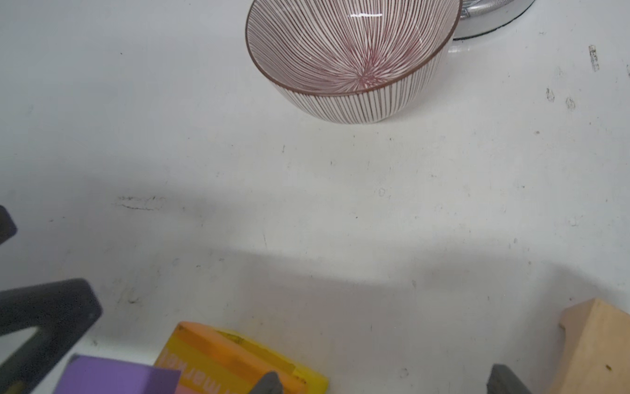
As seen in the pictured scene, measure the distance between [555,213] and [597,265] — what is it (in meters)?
0.031

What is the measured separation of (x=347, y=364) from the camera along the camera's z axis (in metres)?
0.148

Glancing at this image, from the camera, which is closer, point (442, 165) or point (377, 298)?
point (377, 298)

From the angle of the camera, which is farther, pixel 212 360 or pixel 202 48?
pixel 202 48

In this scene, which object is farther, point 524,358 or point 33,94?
point 33,94

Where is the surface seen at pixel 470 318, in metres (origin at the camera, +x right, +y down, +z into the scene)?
(0.076, 0.056, 0.139)

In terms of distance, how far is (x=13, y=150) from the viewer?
29.0 centimetres

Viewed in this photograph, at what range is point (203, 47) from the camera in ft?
0.947

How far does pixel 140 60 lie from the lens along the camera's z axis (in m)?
0.301

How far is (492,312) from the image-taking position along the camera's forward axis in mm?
137

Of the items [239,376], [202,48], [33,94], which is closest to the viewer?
[239,376]

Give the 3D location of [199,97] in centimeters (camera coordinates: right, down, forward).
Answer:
(-8.3, -6.9, 26.2)

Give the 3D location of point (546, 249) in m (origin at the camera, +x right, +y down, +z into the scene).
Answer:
(0.119, 0.025, 0.141)

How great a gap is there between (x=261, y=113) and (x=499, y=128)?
161 mm

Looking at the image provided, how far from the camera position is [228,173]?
8.71 inches

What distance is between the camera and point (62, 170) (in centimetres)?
26.5

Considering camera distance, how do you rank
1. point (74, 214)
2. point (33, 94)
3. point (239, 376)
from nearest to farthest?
point (239, 376) → point (74, 214) → point (33, 94)

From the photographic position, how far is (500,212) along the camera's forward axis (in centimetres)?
15.6

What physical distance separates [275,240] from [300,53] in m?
0.112

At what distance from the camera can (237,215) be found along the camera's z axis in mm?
204

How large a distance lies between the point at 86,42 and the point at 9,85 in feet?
0.226

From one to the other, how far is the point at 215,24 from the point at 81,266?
204mm

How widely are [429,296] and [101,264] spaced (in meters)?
0.198
